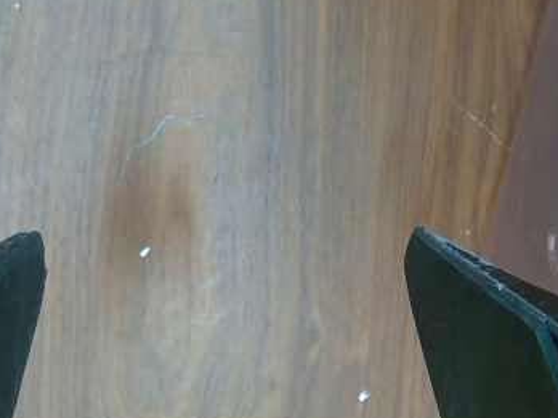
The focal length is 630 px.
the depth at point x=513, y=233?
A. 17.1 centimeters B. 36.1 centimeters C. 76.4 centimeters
B.
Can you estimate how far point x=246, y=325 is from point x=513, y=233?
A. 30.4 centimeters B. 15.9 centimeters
B.
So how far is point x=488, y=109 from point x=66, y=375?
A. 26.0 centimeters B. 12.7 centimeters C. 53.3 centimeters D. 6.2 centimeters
A.
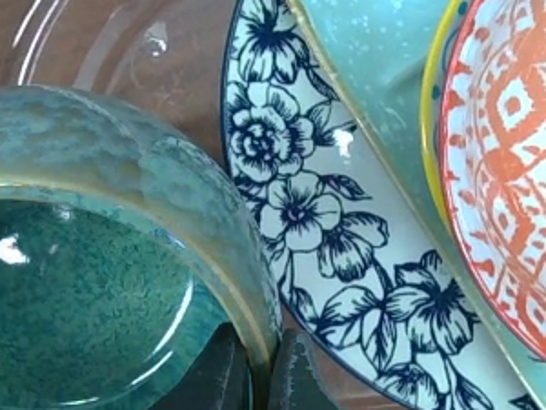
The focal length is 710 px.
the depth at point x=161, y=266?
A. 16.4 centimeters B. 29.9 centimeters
A.
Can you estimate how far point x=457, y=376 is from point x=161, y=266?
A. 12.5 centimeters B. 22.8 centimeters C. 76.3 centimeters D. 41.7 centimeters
A.
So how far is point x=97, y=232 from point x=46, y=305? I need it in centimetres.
2.1 centimeters
